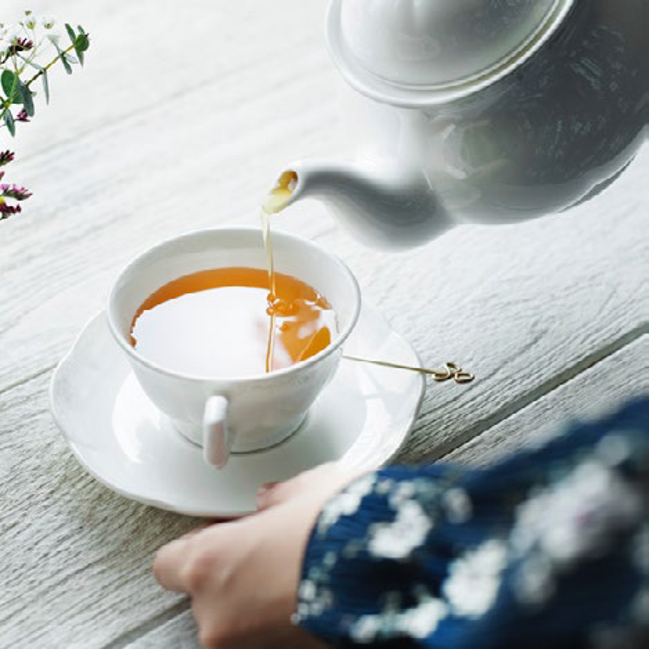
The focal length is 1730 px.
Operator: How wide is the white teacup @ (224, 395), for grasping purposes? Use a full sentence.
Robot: The white teacup @ (224, 395) is approximately 9.1 centimetres in width.
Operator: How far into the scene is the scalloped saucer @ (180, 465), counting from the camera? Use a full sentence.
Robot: The depth of the scalloped saucer @ (180, 465) is 68.8 centimetres.
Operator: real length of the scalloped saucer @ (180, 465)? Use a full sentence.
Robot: Along its longest axis, the scalloped saucer @ (180, 465) measures 14.4 centimetres.
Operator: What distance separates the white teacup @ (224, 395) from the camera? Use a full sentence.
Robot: The range from the camera to the white teacup @ (224, 395) is 65.6 centimetres.
